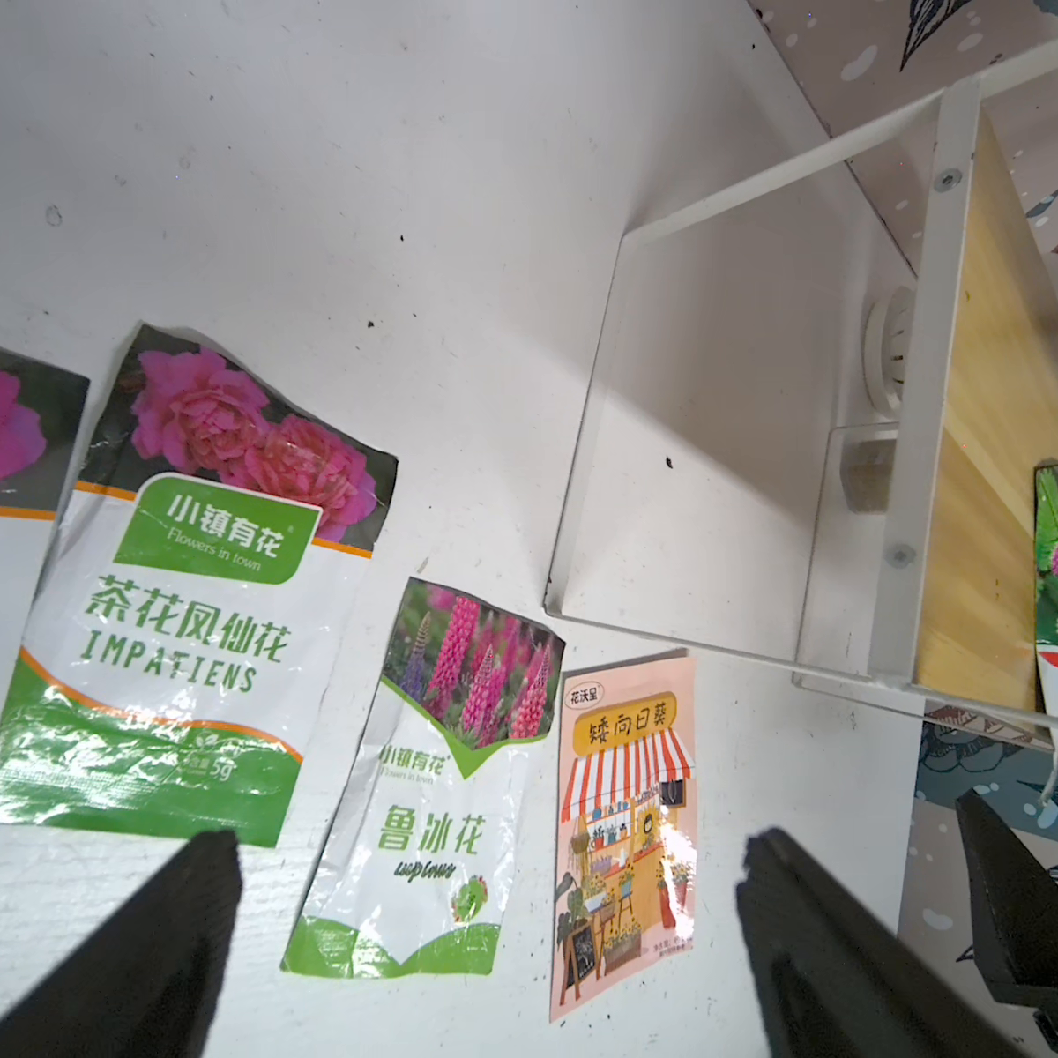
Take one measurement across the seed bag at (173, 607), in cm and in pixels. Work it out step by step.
True span ≈ 9.7 cm
Edge pixels: (50, 566), (332, 661)
Apparent span = √((332 - 50)² + (661 - 566)²) = 298 px
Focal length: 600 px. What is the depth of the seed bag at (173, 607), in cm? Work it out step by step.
Distance = focal length × true span / apparent span = 600 × 9.7 / 298 = 19.5 cm
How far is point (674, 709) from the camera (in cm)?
37.3
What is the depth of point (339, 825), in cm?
23.7
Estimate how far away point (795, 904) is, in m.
0.080
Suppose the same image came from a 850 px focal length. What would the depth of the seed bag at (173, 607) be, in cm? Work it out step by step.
Distance = focal length × true span / apparent span = 850 × 9.7 / 298 = 27.7 cm
